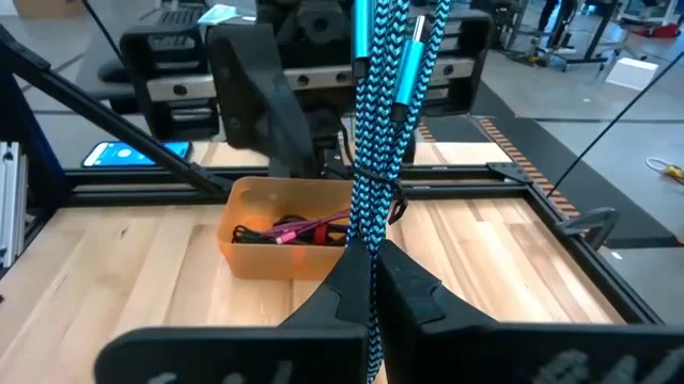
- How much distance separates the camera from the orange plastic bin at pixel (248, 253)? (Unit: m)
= 0.38
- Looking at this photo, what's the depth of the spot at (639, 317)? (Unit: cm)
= 39
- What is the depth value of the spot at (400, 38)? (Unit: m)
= 0.10
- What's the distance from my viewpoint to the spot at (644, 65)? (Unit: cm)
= 346
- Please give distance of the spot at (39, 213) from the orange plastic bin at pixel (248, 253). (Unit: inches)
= 12
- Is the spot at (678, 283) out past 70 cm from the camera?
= yep
